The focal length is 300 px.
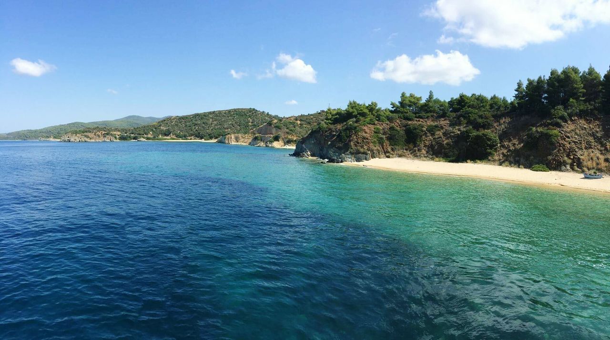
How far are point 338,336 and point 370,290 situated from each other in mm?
3118

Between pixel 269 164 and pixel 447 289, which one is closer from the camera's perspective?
pixel 447 289

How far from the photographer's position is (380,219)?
2141 centimetres

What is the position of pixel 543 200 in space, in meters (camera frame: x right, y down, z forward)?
(23.09, 2.98, 29.31)

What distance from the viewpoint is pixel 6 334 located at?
27.6 feet

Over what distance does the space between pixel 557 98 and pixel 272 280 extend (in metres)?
67.3

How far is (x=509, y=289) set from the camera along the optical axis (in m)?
11.9

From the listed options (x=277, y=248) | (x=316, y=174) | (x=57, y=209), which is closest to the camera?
(x=277, y=248)

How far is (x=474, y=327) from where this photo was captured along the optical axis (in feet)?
30.8

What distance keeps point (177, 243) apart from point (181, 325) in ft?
24.5

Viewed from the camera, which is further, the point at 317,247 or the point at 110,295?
the point at 317,247

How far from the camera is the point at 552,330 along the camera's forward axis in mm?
9352

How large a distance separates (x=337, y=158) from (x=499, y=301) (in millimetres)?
60111

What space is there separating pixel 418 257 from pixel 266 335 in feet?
29.5

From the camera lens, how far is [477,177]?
4547cm

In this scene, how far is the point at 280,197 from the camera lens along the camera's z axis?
2878cm

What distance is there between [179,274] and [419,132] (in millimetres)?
66330

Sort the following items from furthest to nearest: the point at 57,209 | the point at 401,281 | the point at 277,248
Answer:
the point at 57,209, the point at 277,248, the point at 401,281

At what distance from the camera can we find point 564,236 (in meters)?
18.4

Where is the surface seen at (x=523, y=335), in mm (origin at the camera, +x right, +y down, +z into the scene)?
(6538, 4959, 9039)

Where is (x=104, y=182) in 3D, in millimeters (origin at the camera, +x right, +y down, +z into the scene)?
(-22268, 1400, 33562)

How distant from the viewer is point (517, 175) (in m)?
45.1

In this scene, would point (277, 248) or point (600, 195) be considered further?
point (600, 195)
